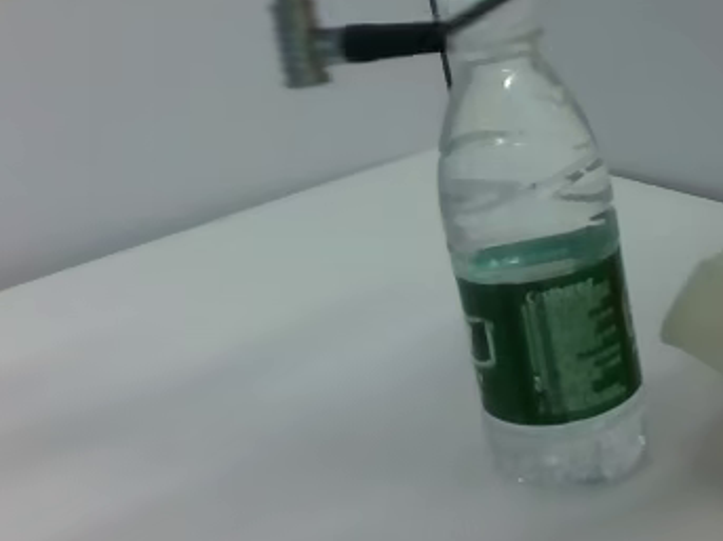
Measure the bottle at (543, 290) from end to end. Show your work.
Actual size ~ 16.2 cm
Endpoints: (493, 16), (578, 482)
Apparent size = sqrt((578 - 493)**2 + (482 - 16)**2) = 474 px
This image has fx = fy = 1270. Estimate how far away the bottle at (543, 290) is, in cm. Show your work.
Distance from the camera = focal length * actual size / apparent size = 1270 * 16.2 / 474 = 43.4 cm
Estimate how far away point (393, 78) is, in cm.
92.0
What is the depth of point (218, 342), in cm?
64.6
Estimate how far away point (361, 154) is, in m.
0.919
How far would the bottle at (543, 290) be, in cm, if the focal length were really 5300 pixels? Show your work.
Distance from the camera = focal length * actual size / apparent size = 5300 * 16.2 / 474 = 181.1 cm
